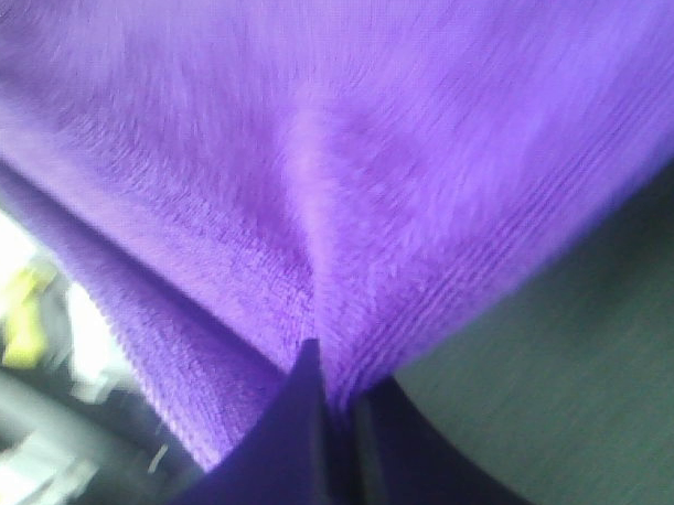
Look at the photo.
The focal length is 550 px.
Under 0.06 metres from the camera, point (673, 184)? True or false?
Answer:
False
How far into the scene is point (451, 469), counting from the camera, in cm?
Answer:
Approx. 7.2 centimetres
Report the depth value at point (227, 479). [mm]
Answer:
Approx. 69 millimetres
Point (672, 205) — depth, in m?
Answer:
Approx. 0.148 metres
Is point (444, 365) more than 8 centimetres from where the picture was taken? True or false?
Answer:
True
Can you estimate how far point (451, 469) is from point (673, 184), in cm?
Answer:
Approx. 11.4 centimetres
